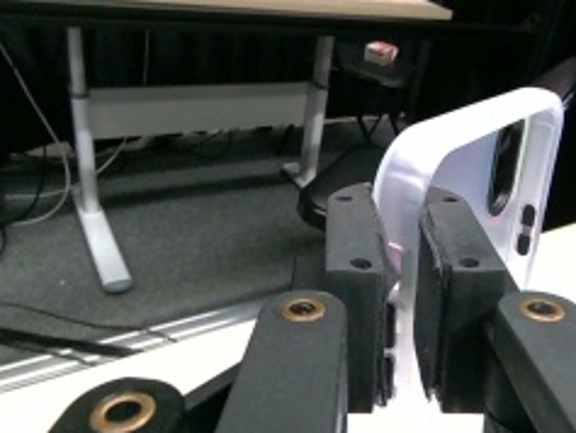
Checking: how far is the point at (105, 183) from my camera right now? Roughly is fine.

189 centimetres

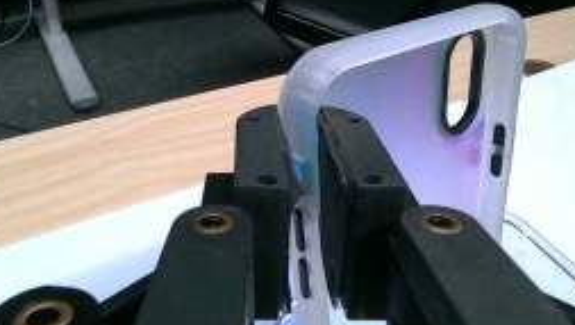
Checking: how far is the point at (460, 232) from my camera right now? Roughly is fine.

7 centimetres

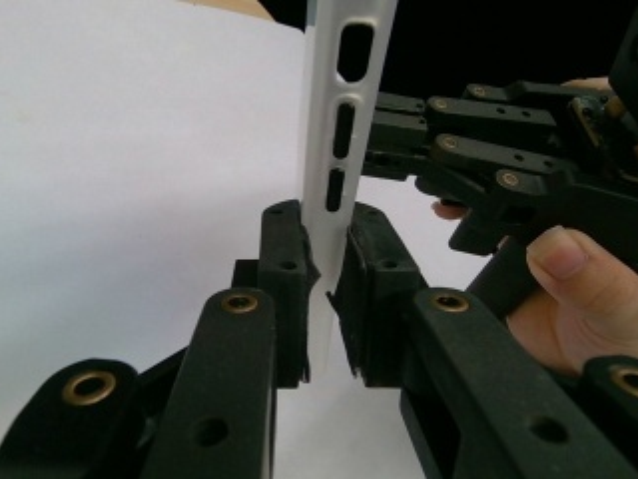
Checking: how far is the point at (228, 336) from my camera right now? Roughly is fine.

7 centimetres

